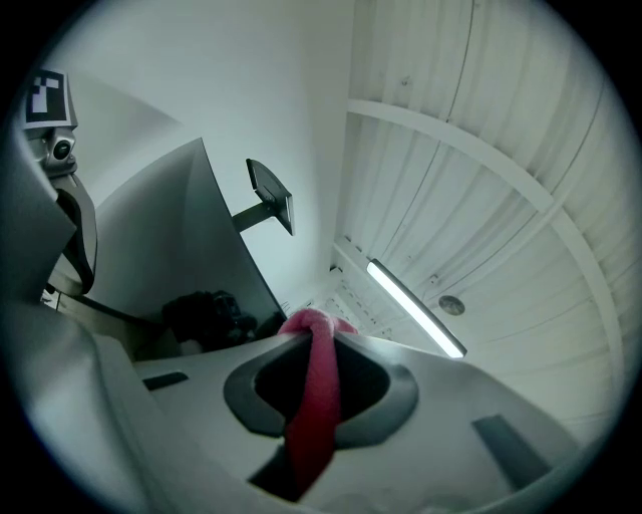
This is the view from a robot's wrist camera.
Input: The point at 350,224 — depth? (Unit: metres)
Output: From the lens, the point at 350,224 is about 1.899 m away.
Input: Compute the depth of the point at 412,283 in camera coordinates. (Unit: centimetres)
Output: The point at 412,283 appears at a camera distance of 147.7 cm.
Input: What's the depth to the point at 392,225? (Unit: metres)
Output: The camera sees the point at 392,225 at a depth of 1.356 m.
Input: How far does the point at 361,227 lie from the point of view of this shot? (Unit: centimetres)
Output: Measured from the camera, the point at 361,227 is 174.8 cm away.
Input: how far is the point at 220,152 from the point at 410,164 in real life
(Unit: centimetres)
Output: The real-world distance between the point at 410,164 and the point at 220,152 is approximately 123.9 cm.
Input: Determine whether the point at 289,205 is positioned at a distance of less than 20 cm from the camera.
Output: no
